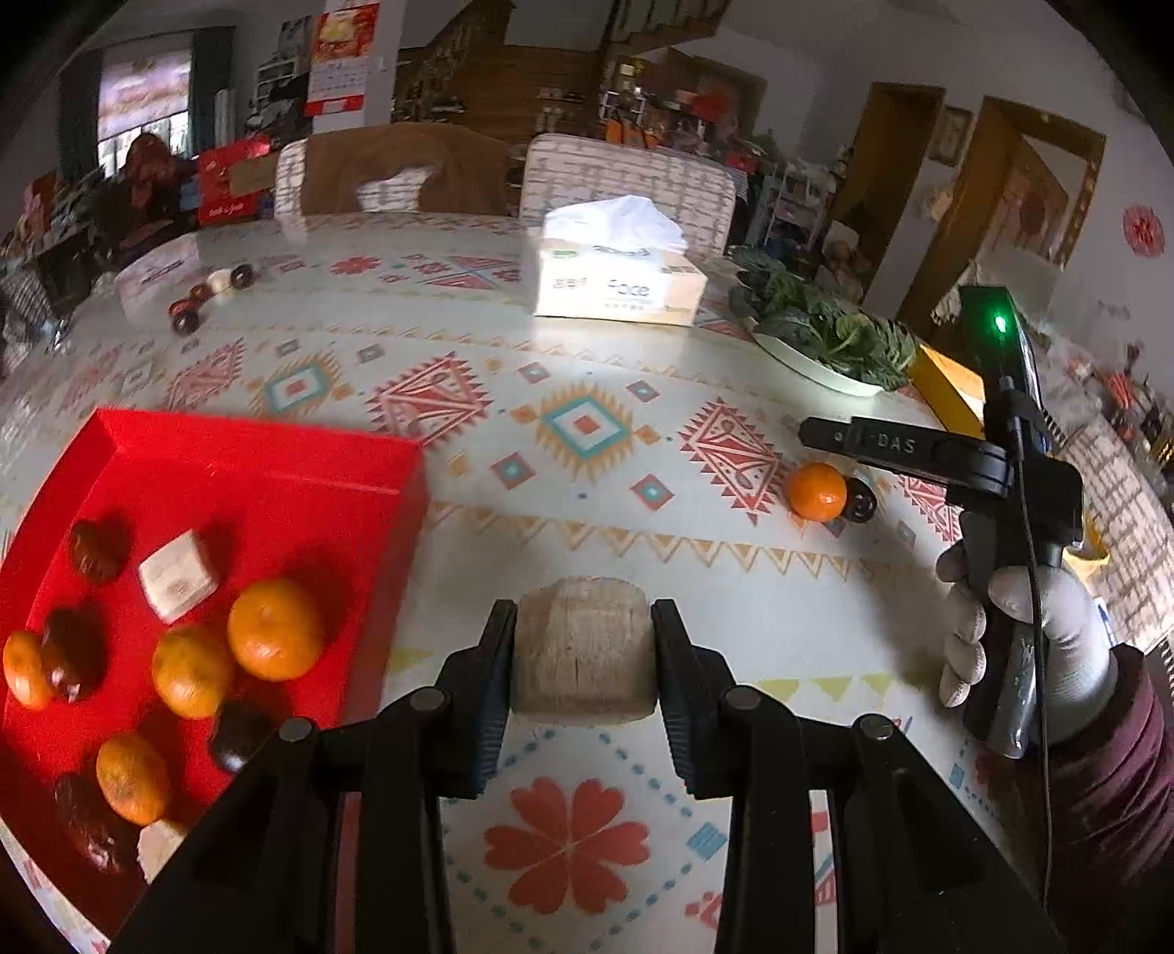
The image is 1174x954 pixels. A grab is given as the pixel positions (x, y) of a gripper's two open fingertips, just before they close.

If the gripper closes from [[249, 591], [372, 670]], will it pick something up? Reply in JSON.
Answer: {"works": false, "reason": "blocked"}

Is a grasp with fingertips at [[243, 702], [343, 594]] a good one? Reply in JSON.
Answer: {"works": true}

